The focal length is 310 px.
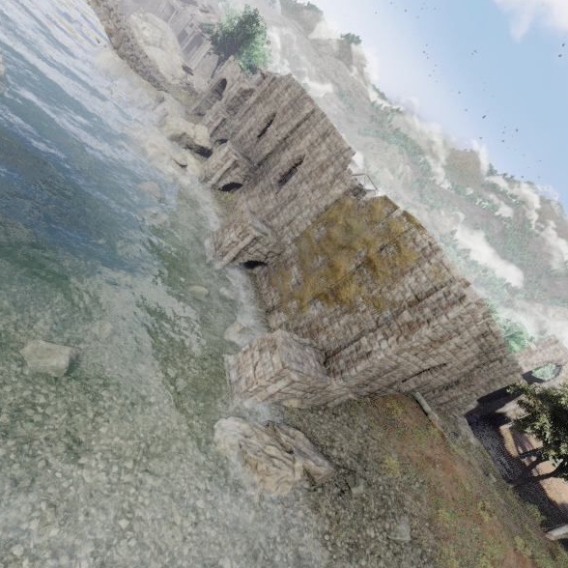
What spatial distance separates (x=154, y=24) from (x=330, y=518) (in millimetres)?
68689

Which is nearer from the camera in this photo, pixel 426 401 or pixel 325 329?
pixel 325 329

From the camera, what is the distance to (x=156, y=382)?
37.1ft

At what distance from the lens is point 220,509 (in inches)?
375

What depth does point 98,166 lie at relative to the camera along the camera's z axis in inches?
727

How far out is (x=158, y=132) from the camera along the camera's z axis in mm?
26242

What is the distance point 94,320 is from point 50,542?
6.71 metres

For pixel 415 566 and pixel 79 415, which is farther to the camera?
pixel 415 566

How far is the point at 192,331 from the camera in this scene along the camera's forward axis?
47.0ft

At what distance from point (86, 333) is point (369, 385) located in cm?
1280

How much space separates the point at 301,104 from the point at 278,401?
2340 cm

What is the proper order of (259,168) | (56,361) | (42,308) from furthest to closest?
1. (259,168)
2. (42,308)
3. (56,361)

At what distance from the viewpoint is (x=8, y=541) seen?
6346 millimetres

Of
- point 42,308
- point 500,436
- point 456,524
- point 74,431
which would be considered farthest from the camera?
point 500,436

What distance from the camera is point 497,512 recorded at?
15453mm

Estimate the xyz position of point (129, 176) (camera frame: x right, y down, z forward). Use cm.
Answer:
(-976, -682, 1994)

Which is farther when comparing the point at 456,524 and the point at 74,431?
the point at 456,524

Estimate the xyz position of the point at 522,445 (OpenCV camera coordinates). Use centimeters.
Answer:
(2750, 1868, 3481)

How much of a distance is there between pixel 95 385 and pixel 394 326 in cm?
1132

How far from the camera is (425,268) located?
13.6 m

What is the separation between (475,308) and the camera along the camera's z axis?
11747 millimetres

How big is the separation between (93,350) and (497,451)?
114 feet

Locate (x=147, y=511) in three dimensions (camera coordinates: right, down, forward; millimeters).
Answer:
(-3711, 6197, 8309)
